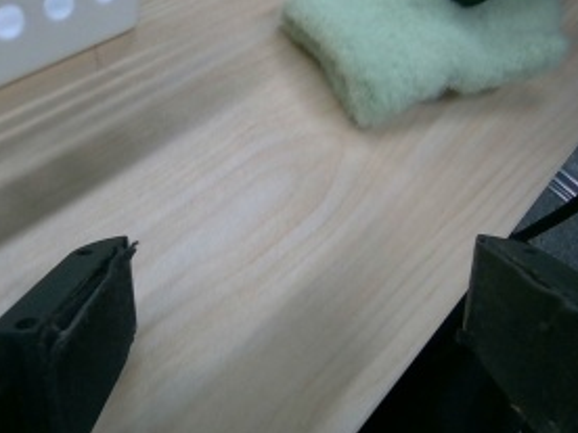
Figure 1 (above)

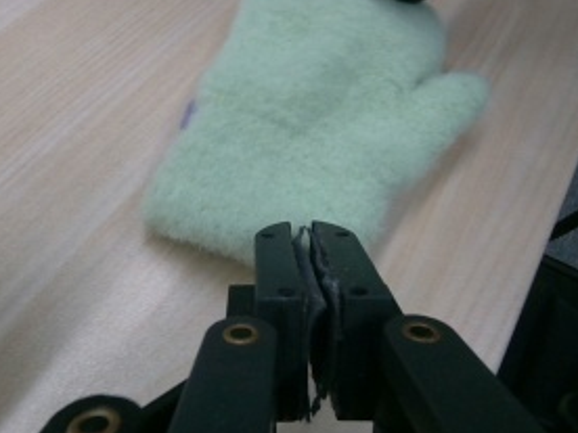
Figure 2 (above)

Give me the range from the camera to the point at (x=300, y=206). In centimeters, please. Around 11.6 centimeters
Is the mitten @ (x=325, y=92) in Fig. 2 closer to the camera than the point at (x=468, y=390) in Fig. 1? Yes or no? Yes
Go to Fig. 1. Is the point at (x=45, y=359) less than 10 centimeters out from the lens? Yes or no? Yes
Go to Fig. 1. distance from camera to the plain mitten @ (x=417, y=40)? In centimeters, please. Around 16.4 centimeters
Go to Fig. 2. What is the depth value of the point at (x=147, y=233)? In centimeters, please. Around 12.3 centimeters
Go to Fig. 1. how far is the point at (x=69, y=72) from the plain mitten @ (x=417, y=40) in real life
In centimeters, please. Around 11.7 centimeters
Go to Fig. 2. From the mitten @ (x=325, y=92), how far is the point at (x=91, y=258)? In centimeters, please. Around 7.8 centimeters
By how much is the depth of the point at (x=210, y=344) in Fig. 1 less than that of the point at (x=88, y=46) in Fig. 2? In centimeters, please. 4.4 centimeters
